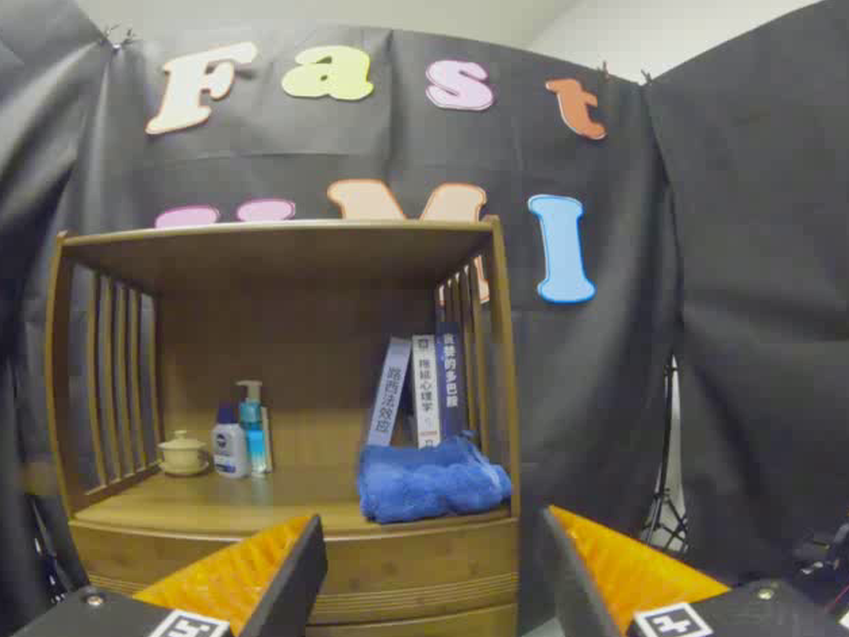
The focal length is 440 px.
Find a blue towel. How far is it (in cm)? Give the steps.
Location: (421, 483)
Endpoints: (357, 486), (505, 472)
Apparent size = sqrt((505 - 357)**2 + (486 - 472)**2) = 149 px
Real size ~ 16.3 cm
Depth = focal length * real size / apparent size = 440 * 16.3 / 149 = 48.1 cm
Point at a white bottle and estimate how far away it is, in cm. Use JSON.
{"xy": [229, 449], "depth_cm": 64.1}
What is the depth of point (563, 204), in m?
1.039
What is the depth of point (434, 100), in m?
1.013
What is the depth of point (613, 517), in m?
1.055
